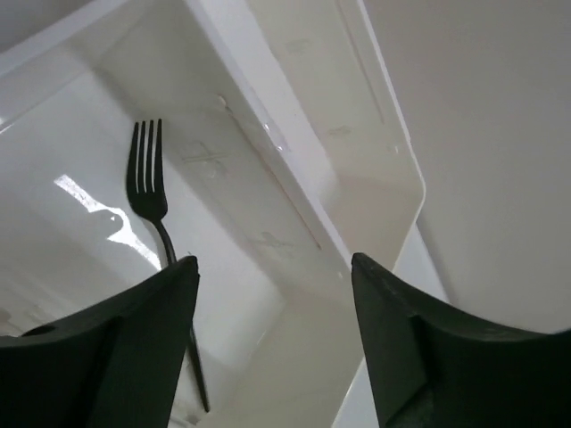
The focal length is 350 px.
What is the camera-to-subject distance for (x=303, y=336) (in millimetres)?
298

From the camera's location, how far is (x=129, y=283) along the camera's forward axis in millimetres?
222

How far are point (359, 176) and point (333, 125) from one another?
2.65 inches

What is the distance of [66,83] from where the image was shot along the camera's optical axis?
0.183 m

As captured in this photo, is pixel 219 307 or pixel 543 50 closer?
pixel 219 307

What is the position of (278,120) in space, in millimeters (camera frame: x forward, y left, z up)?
(318, 8, 86)

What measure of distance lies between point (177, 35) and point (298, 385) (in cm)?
24.8

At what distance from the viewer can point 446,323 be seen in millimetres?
75

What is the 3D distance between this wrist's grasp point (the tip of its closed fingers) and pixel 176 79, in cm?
10.8

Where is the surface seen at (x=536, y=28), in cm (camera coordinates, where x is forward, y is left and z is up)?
(29.5, -21.1, 15.9)

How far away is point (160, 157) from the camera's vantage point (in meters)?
0.223

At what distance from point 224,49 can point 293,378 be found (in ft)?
0.780

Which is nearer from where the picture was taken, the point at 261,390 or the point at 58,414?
the point at 58,414

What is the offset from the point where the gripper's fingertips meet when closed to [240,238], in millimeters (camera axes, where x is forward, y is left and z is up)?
(133, 32, 2)

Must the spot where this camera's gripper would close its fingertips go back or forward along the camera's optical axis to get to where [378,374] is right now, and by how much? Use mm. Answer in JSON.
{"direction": "back", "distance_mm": 44}

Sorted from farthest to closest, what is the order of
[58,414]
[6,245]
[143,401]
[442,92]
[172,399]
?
[442,92] > [6,245] > [172,399] > [143,401] > [58,414]

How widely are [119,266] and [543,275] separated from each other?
57.5 centimetres

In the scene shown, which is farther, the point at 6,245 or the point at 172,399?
the point at 6,245

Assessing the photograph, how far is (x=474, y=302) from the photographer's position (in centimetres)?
67.3

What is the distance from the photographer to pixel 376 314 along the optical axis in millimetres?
105

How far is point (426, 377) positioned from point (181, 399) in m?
0.238

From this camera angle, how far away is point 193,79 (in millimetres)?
175

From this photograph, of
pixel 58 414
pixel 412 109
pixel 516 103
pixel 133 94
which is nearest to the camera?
pixel 58 414

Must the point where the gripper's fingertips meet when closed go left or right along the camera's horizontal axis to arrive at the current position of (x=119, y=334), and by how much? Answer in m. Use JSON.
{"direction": "left", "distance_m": 0.032}

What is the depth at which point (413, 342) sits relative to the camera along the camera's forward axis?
0.245 ft

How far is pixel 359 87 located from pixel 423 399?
27.0 cm

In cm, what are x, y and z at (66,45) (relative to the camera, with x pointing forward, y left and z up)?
(12.4, 7.9, 6.1)
